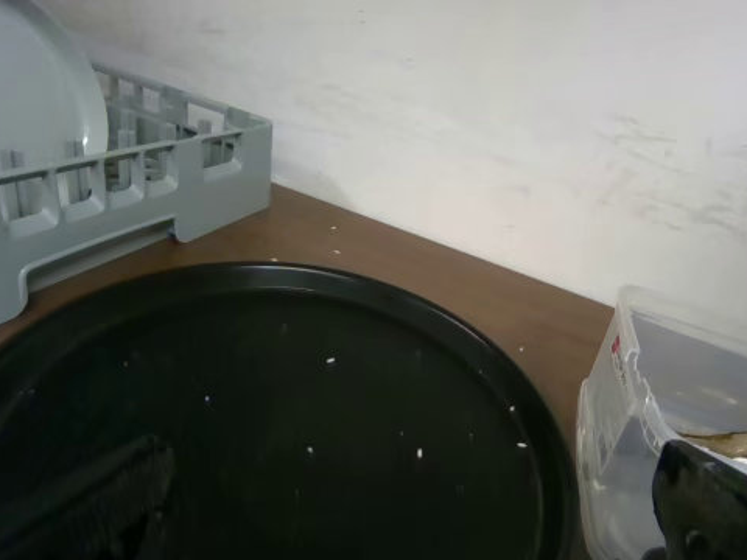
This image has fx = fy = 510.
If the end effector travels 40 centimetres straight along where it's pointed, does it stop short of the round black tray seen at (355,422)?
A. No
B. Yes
A. No
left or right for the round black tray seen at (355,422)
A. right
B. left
B. left
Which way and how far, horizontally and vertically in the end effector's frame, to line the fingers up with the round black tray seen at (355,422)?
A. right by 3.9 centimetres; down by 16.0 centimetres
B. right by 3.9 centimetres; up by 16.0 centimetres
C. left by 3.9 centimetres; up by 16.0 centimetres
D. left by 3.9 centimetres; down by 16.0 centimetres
D. left by 3.9 centimetres; down by 16.0 centimetres
